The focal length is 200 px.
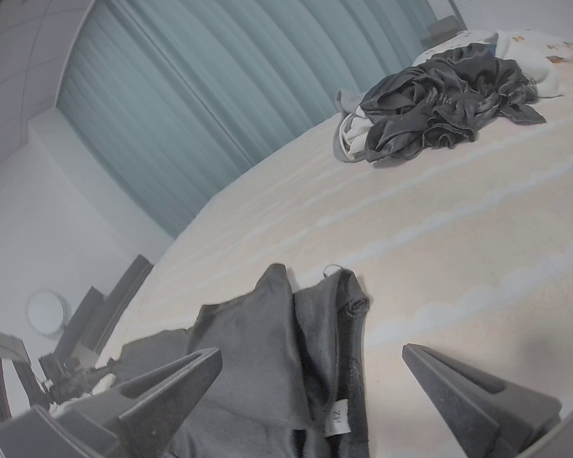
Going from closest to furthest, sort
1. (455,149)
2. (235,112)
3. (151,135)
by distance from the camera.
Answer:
(455,149) < (235,112) < (151,135)

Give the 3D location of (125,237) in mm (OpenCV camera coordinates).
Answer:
(-1884, 49, 1982)

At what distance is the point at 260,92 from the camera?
133.4 centimetres

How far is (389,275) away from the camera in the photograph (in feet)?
0.441

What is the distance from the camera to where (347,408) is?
8.0 cm

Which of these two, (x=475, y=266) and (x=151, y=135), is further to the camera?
(x=151, y=135)

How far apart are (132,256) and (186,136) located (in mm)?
1485

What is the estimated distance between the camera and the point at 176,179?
191.8cm

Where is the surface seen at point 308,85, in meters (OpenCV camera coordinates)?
(0.134, -1.009, 1.241)

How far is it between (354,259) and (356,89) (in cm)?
148.0

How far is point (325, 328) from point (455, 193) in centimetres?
16.6

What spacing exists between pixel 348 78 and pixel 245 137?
2.937 ft

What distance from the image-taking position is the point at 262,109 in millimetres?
1406

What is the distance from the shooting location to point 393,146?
0.747 ft

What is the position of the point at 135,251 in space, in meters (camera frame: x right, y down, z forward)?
(-1.786, 0.219, 2.041)

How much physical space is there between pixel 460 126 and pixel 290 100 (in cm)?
141.6

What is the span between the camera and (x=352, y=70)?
3.673ft

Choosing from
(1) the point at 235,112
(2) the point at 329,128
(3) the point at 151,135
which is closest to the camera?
(2) the point at 329,128

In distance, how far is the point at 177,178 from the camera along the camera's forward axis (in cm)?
190.6

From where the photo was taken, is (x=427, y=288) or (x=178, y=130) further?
(x=178, y=130)

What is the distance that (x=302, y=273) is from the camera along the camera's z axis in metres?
0.201

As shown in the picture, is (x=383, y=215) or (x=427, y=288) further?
(x=383, y=215)

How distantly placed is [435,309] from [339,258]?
0.326ft
